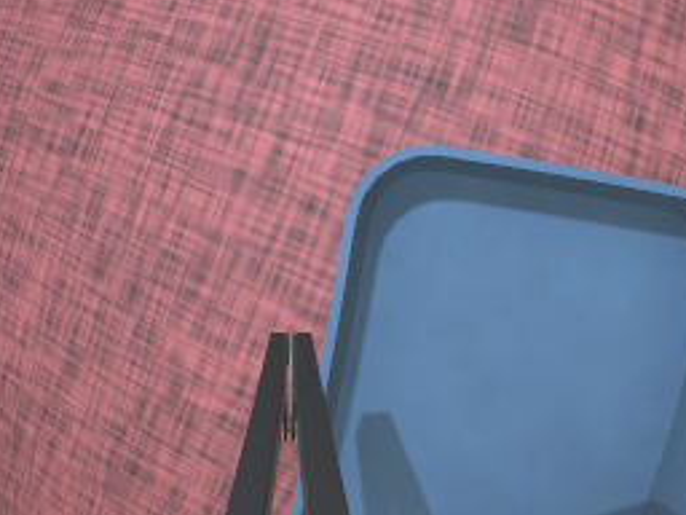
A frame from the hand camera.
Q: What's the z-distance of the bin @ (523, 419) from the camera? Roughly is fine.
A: Maybe 247 mm.
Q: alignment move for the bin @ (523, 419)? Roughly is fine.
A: Roughly 123 mm right and 109 mm down.
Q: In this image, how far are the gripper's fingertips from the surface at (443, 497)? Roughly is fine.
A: Roughly 182 mm.
